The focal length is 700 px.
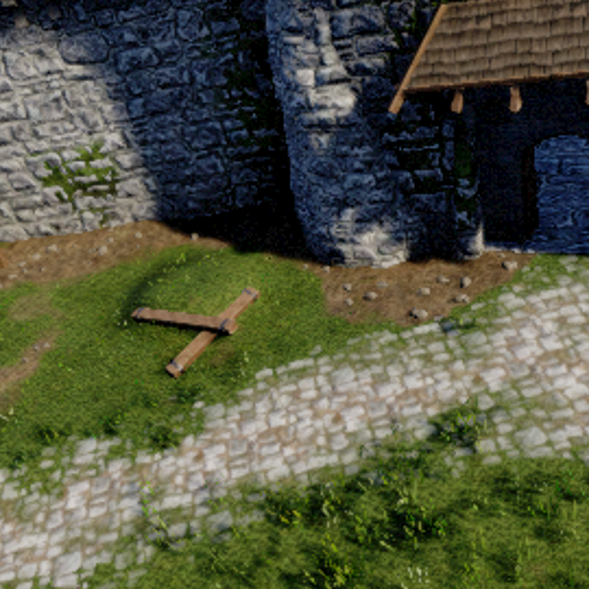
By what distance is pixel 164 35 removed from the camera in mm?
17602

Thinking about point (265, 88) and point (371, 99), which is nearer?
point (371, 99)

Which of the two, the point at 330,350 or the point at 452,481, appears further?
the point at 330,350

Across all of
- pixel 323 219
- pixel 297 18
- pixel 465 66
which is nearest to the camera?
pixel 465 66

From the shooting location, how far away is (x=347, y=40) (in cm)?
1455

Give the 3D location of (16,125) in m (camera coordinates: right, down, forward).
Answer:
(-7.92, -4.81, 19.65)

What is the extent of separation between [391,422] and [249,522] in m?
3.18

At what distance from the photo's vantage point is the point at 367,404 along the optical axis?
44.5ft

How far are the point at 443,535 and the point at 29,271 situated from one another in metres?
14.7

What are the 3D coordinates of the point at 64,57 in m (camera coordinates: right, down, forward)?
(-6.09, -6.26, 18.26)

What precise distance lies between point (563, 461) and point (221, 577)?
5.88m

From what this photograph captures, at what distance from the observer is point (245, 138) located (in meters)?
19.1

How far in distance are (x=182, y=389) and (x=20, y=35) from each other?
408 inches

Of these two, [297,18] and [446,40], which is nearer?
[446,40]

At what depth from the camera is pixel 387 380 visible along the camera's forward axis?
45.8 feet

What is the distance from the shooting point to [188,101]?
18608mm

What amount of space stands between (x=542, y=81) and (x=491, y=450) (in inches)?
291

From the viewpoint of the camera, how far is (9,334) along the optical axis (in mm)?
18327

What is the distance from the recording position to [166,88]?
18455 mm

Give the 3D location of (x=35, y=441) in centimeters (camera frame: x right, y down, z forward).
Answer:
(-554, 314, 1486)

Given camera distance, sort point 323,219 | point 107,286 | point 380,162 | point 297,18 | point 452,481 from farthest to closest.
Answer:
point 107,286 → point 323,219 → point 380,162 → point 297,18 → point 452,481

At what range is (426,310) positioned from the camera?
50.5ft

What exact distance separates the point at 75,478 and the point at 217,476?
3.04 m
